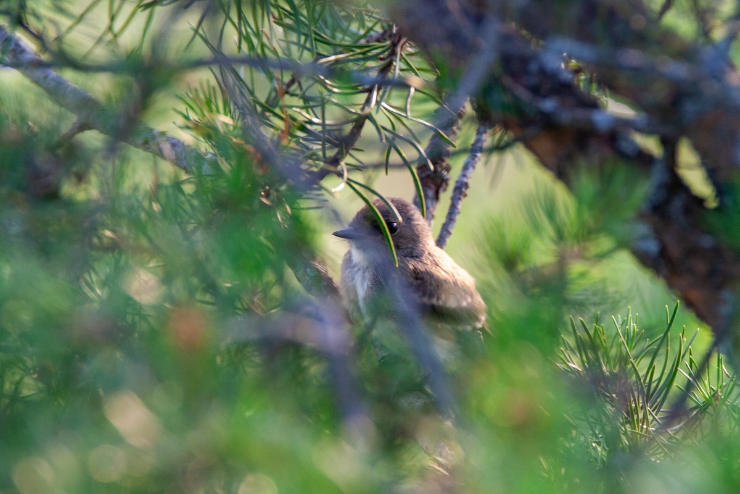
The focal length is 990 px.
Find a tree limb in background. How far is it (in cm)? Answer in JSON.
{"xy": [462, 185], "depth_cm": 33.1}
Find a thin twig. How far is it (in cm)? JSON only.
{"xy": [359, 118], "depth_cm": 28.0}
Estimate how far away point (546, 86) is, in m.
0.311
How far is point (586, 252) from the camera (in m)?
0.218
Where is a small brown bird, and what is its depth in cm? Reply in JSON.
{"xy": [411, 272], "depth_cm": 36.4}
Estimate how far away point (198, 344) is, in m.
0.210
